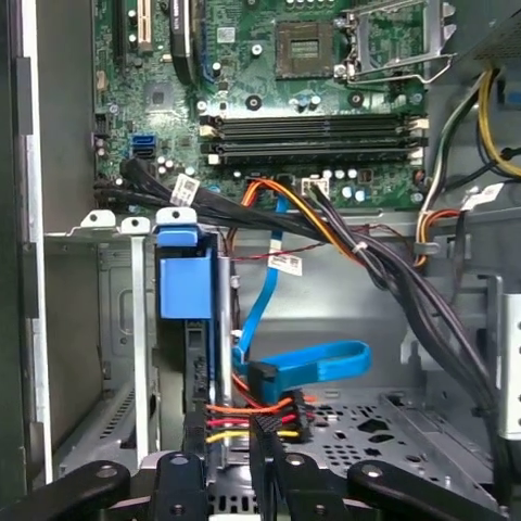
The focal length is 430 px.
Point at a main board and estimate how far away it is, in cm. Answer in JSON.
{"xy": [231, 102], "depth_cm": 32.3}
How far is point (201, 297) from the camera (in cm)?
18.7
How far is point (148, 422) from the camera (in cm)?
19.6
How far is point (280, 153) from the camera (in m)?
0.301
